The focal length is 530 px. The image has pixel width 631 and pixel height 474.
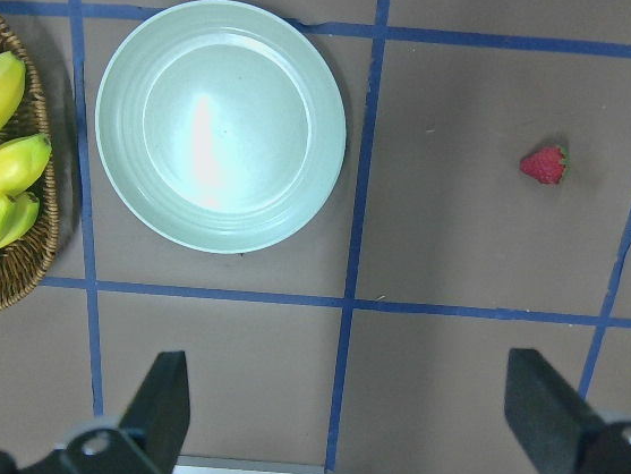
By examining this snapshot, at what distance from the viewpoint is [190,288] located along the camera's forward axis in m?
0.484

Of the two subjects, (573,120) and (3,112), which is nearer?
(3,112)

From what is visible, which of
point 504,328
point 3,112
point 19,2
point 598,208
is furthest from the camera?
point 504,328

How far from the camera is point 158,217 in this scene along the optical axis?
440mm

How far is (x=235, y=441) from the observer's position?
543 millimetres

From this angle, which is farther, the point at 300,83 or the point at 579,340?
the point at 579,340

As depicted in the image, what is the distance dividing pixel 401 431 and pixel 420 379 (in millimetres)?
64

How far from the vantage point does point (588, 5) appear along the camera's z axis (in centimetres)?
40.5

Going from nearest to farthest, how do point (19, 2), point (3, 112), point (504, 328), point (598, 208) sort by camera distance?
1. point (3, 112)
2. point (19, 2)
3. point (598, 208)
4. point (504, 328)

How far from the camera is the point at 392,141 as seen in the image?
0.439m

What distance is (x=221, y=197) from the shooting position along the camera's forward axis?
1.471 ft

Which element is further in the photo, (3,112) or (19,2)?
(19,2)

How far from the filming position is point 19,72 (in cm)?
37.3

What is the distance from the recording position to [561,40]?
413mm

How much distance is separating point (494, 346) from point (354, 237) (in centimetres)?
17.4

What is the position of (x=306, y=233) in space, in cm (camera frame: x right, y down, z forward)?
(-0.8, -0.4, 46.6)

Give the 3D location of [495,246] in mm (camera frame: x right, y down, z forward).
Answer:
(159, 8, 471)

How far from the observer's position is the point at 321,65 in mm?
398

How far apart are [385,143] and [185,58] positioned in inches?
6.84

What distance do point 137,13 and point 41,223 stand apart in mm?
187

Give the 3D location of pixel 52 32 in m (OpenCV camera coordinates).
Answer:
(-0.207, -0.161, 0.411)

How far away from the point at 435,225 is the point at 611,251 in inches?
6.28

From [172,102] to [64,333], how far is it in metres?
0.248
